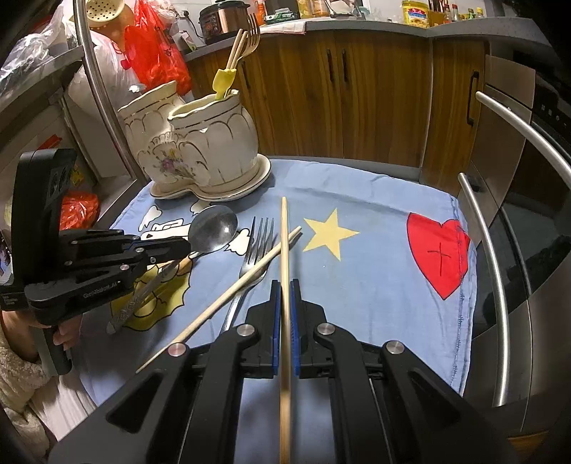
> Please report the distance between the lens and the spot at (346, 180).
Approximately 9.2 in
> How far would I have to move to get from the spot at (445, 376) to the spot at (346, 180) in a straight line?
Approximately 8.4 in
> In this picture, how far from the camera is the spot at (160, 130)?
Approximately 7.7 in
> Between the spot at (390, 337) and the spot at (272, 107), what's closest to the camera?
The spot at (390, 337)
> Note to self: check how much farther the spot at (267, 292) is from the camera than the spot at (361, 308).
Approximately 0.9 in
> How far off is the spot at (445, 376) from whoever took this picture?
Approximately 3.6 in
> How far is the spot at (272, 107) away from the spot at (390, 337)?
Approximately 42.7 in
